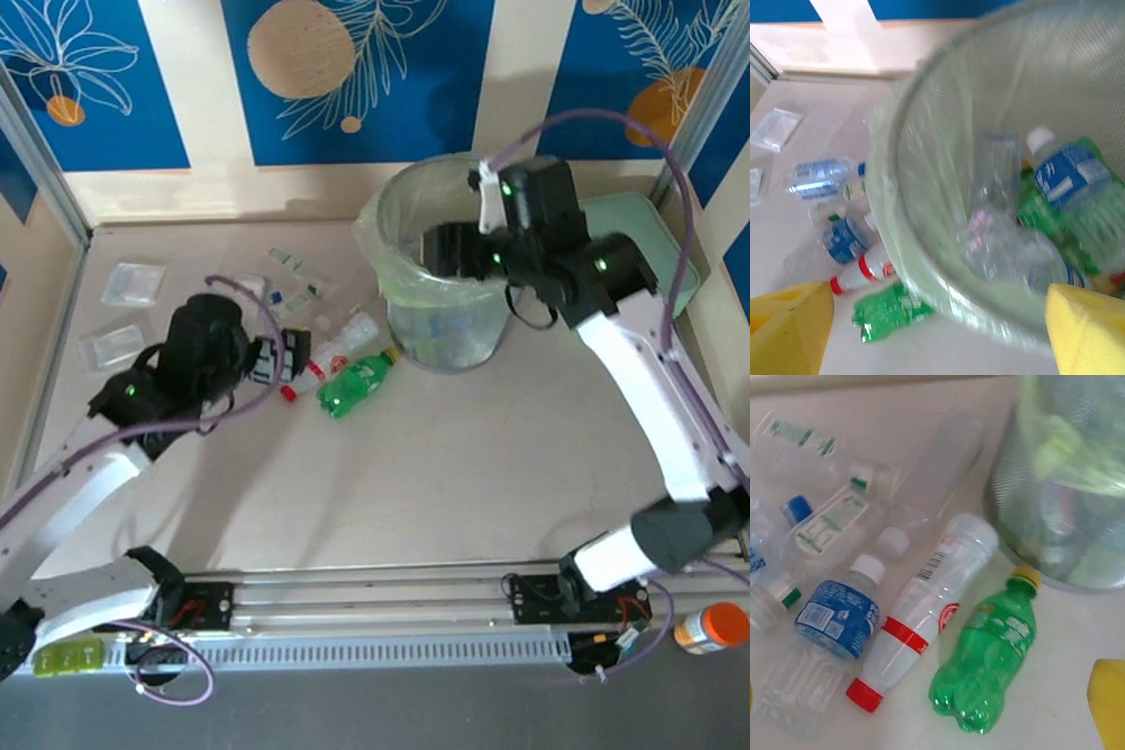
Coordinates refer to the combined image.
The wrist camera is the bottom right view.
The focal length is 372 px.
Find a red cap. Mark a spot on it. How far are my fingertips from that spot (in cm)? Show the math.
Where the fingertips would meet: at (918, 680), depth: about 9.4 cm
Red cap: at (865, 694), depth: about 30.7 cm
Ahead = object depth - fingertip depth = 30.7 - 9.4 = 21.3 cm
Right of the fingertips: about -4.1 cm
Down from the fingertips: about 9.2 cm
Total distance = sqrt(ahead^2 + right^2 + down^2) = sqrt(21.3^2 + (-4.1)^2 + 9.2^2) = 23.6 cm
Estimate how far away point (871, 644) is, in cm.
33.2
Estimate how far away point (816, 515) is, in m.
0.353
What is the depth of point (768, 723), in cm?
31.0
